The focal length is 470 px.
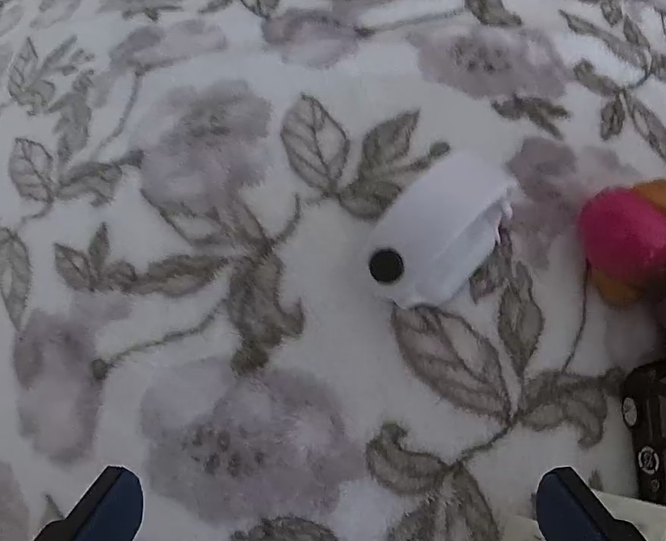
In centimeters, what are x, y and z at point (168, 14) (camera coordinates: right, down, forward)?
(-9.6, -15.5, 23.4)

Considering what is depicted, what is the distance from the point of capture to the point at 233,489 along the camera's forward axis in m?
0.143

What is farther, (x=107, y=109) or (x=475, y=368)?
(x=107, y=109)

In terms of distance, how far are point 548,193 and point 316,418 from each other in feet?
0.410

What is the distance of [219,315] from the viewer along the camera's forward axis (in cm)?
16.5

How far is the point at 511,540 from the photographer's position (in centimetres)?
12.5

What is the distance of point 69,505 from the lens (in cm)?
14.4

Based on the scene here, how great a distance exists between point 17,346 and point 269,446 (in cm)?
12.4

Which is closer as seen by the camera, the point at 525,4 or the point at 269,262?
the point at 269,262

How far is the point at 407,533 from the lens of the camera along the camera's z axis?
0.133 metres

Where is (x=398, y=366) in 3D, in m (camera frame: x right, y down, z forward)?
(0.022, 0.032, 0.153)

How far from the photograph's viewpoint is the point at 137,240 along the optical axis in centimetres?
18.0

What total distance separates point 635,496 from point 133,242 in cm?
22.0

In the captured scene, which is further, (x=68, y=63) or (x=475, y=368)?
(x=68, y=63)

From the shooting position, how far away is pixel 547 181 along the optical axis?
17.3 centimetres

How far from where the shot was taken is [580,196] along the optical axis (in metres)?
0.170

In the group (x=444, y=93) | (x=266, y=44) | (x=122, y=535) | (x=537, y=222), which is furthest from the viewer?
(x=266, y=44)

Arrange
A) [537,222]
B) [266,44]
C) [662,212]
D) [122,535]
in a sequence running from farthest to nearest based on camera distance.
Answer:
1. [266,44]
2. [537,222]
3. [662,212]
4. [122,535]

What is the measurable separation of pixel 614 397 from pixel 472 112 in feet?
0.422

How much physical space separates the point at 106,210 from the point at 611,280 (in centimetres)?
20.3

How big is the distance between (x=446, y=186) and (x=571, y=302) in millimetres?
74

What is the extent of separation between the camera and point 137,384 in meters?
0.159

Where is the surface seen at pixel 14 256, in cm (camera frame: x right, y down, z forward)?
(-15.3, -1.2, 18.6)
